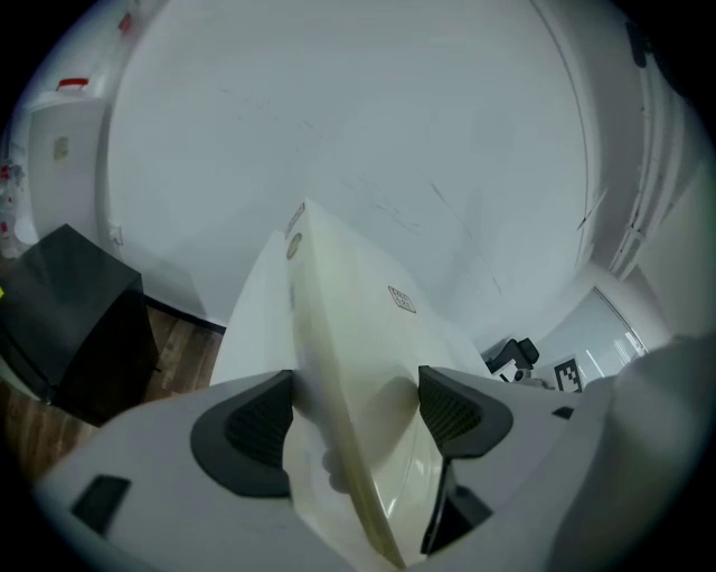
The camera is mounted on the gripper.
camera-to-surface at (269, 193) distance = 41.5 cm
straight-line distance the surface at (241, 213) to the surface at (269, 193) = 11.1 cm
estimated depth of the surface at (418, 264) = 68.5 cm
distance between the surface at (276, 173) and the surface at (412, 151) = 39.0 cm
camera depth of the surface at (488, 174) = 46.3 cm
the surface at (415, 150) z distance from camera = 40.2 cm
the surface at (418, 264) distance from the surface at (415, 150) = 42.6 cm
